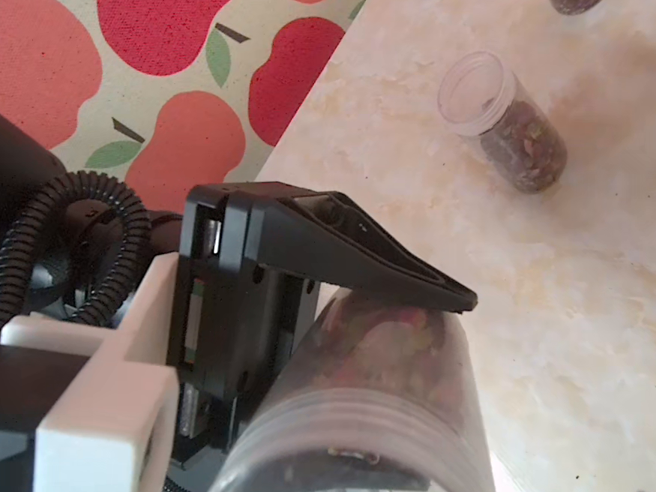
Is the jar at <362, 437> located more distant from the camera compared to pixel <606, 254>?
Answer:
no
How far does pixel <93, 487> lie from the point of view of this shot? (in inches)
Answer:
about 4.2 inches
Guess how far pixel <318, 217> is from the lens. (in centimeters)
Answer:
about 17.7 centimeters
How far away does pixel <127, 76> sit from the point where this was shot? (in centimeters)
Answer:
about 63.2 centimeters
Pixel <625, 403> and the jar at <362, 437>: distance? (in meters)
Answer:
about 0.301 meters
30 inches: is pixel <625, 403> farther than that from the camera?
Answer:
no
